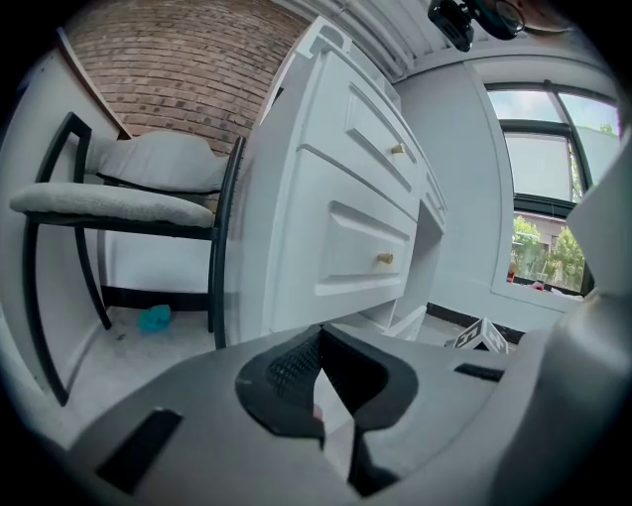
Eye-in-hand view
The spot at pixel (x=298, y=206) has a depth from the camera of 15.8 cm.
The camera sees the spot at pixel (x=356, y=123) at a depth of 18.6 cm.
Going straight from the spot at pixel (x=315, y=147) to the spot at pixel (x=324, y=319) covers 23.0 cm.
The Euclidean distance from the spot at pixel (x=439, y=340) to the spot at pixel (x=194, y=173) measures 139.7 cm.
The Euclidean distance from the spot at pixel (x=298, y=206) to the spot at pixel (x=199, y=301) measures 74.3 cm.
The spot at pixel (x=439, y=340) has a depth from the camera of 65.1 cm.
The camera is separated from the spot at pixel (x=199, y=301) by 59.4 cm.
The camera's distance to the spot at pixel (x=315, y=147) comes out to 15.5 cm.
